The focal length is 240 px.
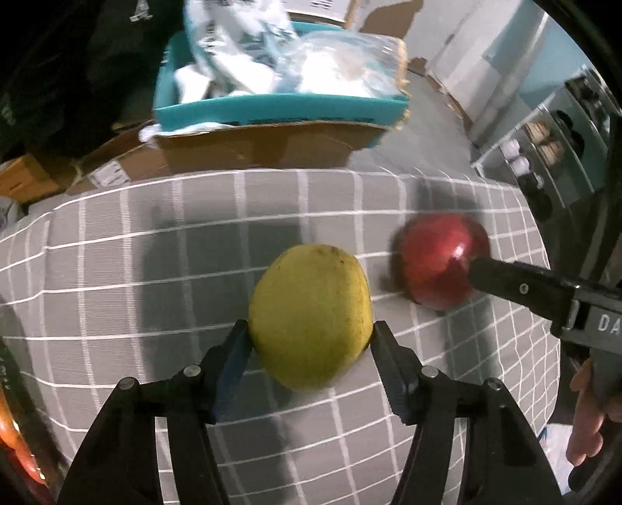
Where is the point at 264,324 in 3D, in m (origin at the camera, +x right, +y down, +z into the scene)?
(-0.019, 0.026, 0.097)

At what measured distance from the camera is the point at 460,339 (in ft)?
0.610

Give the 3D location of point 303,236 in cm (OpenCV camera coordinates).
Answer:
(-0.4, -1.7, 15.9)

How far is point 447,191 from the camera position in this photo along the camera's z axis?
0.200 m

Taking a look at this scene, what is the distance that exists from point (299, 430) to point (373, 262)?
0.133 metres

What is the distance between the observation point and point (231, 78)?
0.758 feet

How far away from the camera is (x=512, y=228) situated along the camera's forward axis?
234 mm

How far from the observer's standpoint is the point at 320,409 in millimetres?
141

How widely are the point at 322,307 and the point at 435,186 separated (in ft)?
0.580

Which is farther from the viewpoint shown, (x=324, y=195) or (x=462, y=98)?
(x=462, y=98)

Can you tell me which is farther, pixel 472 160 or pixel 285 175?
pixel 472 160

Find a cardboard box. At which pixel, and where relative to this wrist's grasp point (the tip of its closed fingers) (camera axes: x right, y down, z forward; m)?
(264, 144), offset (-0.061, -0.196, 0.164)

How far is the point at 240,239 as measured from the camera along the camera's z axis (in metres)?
0.147

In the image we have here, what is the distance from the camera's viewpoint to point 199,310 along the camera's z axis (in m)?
0.134

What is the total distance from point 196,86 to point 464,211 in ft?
1.224

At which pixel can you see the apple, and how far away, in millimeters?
[439,260], 134 millimeters

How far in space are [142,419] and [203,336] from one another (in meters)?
0.084

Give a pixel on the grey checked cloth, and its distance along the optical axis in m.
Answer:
(117, 272), 0.118 m

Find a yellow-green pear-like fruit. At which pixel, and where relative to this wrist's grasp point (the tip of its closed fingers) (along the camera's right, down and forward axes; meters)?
(309, 315), offset (0.000, -0.014, -0.040)

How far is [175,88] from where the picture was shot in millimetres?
237

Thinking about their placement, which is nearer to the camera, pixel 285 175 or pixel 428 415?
pixel 428 415
